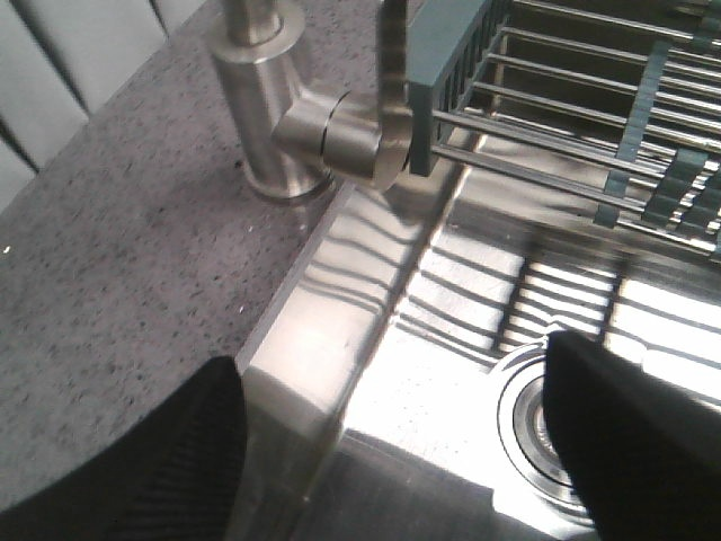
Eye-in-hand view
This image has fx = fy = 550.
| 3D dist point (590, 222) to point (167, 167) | 335 mm |
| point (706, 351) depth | 443 mm |
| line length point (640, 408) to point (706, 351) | 445 mm |
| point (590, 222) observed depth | 460 mm |
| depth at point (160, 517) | 76 mm |
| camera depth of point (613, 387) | 84 mm |
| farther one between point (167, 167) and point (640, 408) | point (167, 167) |
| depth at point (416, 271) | 491 mm |
